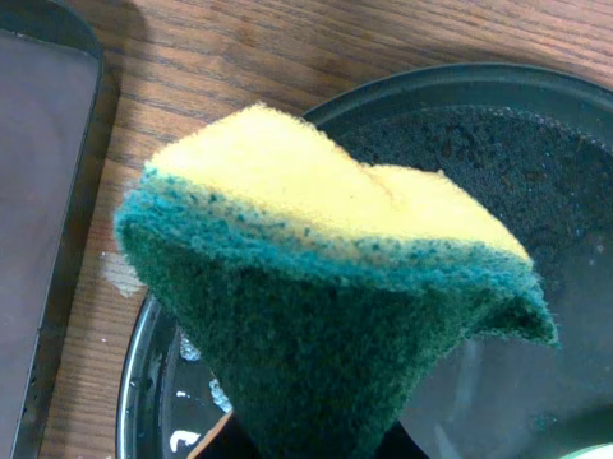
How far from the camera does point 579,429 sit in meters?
0.228

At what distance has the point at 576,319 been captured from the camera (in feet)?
0.742

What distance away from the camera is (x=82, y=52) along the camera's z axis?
19.5cm

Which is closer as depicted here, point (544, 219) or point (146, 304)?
point (146, 304)

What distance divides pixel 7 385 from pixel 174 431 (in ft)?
0.270

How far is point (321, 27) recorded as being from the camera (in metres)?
0.211

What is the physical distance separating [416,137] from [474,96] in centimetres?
3.6

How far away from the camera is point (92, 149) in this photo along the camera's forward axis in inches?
6.97

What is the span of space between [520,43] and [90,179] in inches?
9.06

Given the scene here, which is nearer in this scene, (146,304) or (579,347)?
(146,304)

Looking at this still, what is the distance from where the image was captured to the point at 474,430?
221 mm

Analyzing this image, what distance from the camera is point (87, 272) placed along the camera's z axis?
203mm

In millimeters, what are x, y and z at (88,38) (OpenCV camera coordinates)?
(-90, -79, 171)

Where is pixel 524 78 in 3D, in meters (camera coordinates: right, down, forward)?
(0.112, -0.078, 0.210)

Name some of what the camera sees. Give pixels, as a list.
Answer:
- sponge [323,293]

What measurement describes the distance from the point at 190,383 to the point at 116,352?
4.0 centimetres

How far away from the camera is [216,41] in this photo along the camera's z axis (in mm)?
206
